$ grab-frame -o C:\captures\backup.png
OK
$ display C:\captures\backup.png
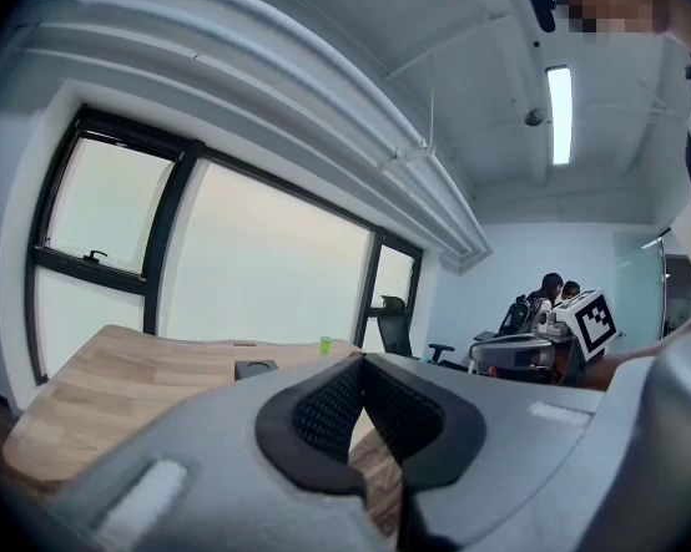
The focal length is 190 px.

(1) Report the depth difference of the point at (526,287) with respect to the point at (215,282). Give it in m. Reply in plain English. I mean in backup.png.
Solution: Relative to the point at (215,282), the point at (526,287) is further back by 0.98 metres.
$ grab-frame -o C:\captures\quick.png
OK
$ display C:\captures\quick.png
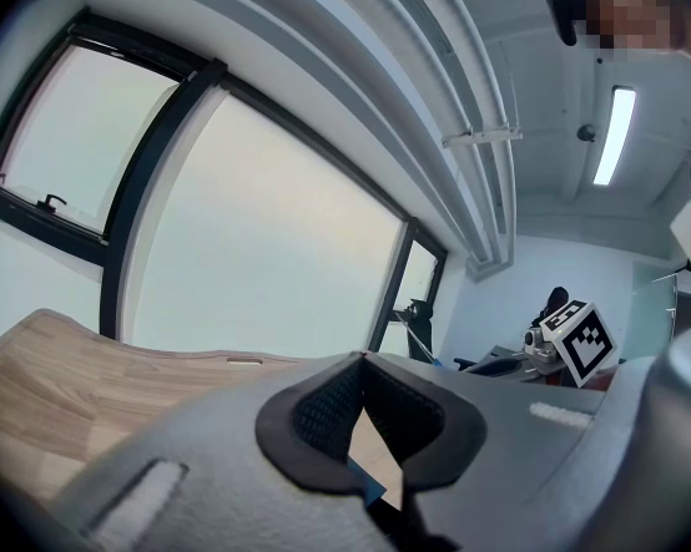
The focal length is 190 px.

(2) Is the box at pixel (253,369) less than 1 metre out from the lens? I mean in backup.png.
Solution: yes
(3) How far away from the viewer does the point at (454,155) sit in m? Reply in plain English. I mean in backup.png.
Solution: The distance from the camera to the point at (454,155) is 2.19 metres.
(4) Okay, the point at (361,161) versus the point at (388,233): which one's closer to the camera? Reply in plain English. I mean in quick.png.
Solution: Between the point at (361,161) and the point at (388,233), the one that comes first in depth is the point at (361,161).
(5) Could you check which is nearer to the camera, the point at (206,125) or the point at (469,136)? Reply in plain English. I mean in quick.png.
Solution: Measured from the camera, the closer of the point at (206,125) and the point at (469,136) is the point at (206,125).
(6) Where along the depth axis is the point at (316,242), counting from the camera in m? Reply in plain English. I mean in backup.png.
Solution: Seen from the camera, the point at (316,242) lies at a depth of 1.54 metres.
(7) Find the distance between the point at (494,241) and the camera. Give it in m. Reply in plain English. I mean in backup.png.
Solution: The range from the camera to the point at (494,241) is 2.52 metres.
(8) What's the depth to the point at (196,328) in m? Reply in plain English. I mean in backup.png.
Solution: By my estimate, the point at (196,328) is 1.04 metres from the camera.
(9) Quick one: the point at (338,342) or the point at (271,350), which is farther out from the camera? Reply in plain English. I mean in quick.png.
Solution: Between the point at (271,350) and the point at (338,342), the more distant from the lens is the point at (338,342).
